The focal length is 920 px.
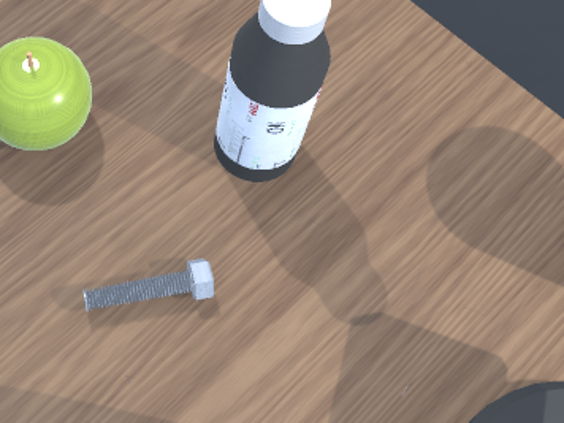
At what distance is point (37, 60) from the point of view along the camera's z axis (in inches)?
17.94

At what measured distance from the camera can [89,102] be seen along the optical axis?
0.478 meters

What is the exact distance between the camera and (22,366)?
0.446 meters

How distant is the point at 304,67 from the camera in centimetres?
42.2

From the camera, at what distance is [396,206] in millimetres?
518

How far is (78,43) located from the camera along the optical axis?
20.88 inches

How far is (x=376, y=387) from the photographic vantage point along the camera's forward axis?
18.64 inches

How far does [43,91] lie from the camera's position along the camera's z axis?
453 mm
